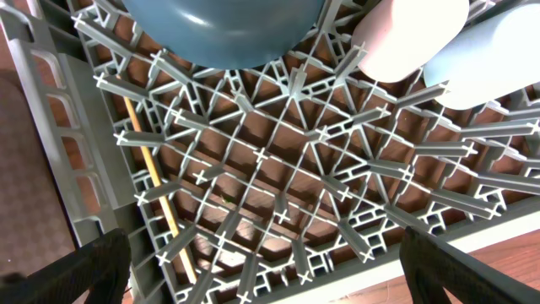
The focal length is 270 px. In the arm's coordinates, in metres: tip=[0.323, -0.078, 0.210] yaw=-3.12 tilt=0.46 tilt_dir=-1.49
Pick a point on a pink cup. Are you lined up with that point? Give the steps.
Pink cup: pixel (408, 38)
Where the gripper would land: (274, 186)
Error right in the picture ≈ 0.105 m
Error up in the picture ≈ 0.127 m
Picture right, in the arm's axes = (cos(yaw), sin(yaw)) = (cos(-3.12), sin(-3.12)) = (-1.000, -0.022)
Picture up, in the arm's axes = (-sin(yaw), cos(yaw)) = (0.022, -1.000)
Move = error right × picture right + error up × picture up = 0.105 × (-1.000, -0.022) + 0.127 × (0.022, -1.000) = (-0.102, -0.129) m
New position = tip + move = (0.323, -0.078) + (-0.102, -0.129) = (0.221, -0.207) m
Length of the move = √((-0.102)² + (-0.129)²) = 0.164 m
Lined up (within 0.02 m)? 0.164 ≥ 0.02, so no
